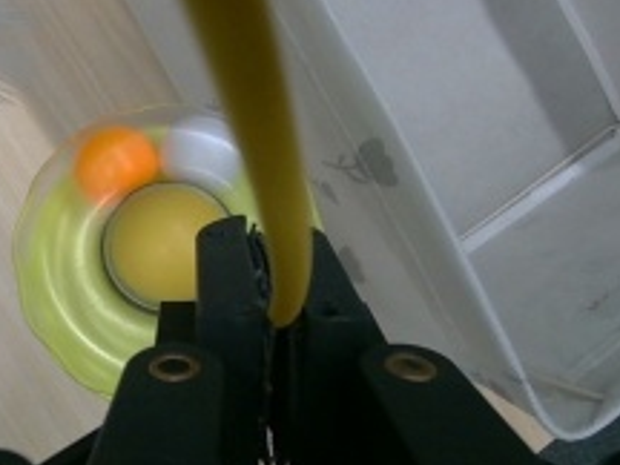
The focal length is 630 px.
Q1. please estimate depth for the disc seen at (67, 274)
A1. 155 mm

Q2. Let me know the depth of the orange ball seen at (113, 159).
A2. 157 mm

Q3. From this vantage point, how far off is pixel (569, 403)?
A3. 253 mm

Q4. is pixel (81, 400) closer than 270 mm to the camera
A4. no

Q5. What is the distance between pixel (589, 360) and pixel (159, 61), measured point to point?
A5. 277 mm

Q6. does pixel (30, 159) sit closer to the lens than pixel (589, 360) does
A6. no

Q7. Work out how far pixel (498, 119) is from the camera's viewpoint.
A7. 455 mm

Q8. between pixel (159, 61) and pixel (156, 380) which is further from camera
A8. pixel (159, 61)

